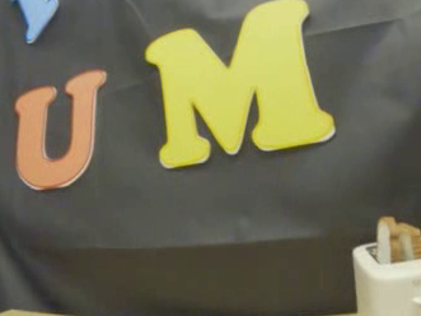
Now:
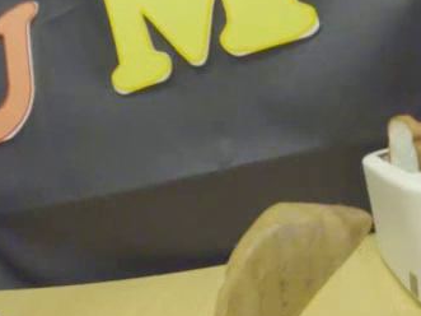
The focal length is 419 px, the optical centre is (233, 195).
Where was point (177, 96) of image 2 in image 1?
[211, 176]
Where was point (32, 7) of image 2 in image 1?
[101, 75]
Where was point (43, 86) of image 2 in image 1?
[101, 147]
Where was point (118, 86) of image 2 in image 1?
[164, 160]
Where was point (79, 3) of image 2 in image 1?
[141, 81]
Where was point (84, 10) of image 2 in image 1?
[144, 89]
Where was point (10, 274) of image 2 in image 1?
[39, 298]
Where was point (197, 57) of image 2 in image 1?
[232, 147]
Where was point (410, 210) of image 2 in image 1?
[373, 293]
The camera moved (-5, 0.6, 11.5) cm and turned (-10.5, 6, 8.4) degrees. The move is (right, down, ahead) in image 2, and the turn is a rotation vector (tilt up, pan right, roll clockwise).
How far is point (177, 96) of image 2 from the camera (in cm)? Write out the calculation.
Match in image 1: (211, 176)
Lens distortion: too large to triangulate
Depth by eye ≈ 61.4 cm
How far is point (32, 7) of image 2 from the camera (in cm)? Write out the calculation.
Match in image 1: (101, 75)
Lens distortion: too large to triangulate
Depth by eye ≈ 66.7 cm
